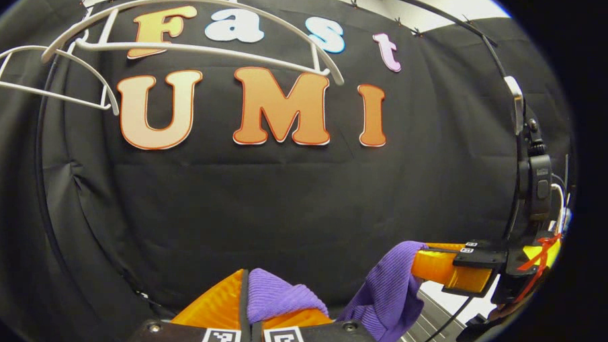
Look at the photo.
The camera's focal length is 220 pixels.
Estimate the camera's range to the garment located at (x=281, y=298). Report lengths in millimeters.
96
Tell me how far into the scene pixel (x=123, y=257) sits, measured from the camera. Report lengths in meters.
0.587
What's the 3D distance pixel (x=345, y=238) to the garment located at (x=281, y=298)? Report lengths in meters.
0.806
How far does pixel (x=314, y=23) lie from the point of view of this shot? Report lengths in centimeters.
70.6
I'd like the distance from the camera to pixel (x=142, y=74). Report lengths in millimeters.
531
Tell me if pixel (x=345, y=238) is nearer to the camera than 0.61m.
No
